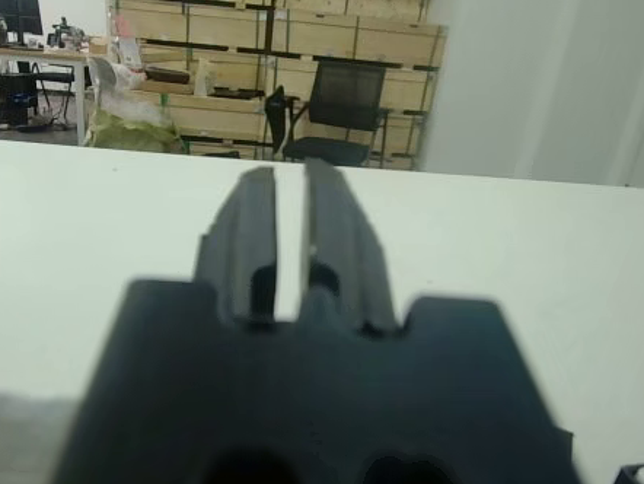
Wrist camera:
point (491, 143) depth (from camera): 2.39 meters
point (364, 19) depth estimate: 2.26 meters
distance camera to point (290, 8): 2.26 meters
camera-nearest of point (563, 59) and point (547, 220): point (547, 220)
